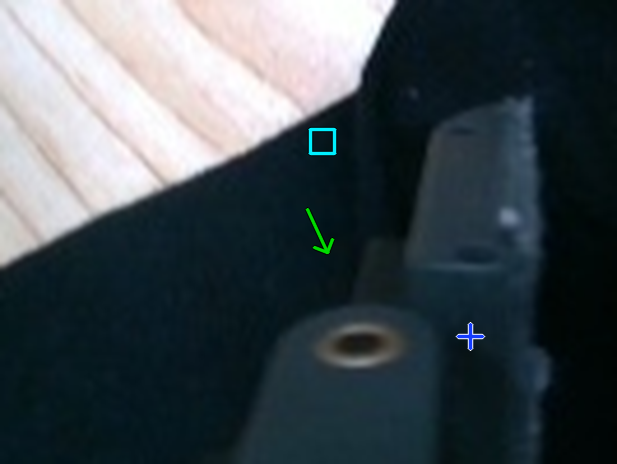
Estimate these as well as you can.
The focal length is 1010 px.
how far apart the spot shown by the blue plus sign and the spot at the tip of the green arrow about 44 millimetres
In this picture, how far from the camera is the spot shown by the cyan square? about 129 millimetres
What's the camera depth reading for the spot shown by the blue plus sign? about 74 millimetres
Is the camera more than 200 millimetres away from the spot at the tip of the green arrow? no
